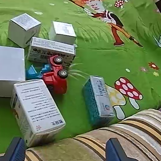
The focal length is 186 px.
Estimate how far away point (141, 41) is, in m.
0.48
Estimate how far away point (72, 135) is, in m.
0.24
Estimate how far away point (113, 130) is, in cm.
22.4
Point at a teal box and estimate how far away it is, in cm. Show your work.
Position in the image: (97, 101)
Endpoints: (85, 104), (109, 97)
Apparent span = √((109 - 85)² + (104 - 97)²) = 25 px
Real span ≈ 3.7 cm
Depth = focal length × real span / apparent span = 186 × 3.7 / 25 = 27.5 cm
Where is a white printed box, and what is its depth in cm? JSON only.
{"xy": [36, 111], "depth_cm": 20.0}
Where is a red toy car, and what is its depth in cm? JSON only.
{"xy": [55, 75], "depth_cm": 25.5}
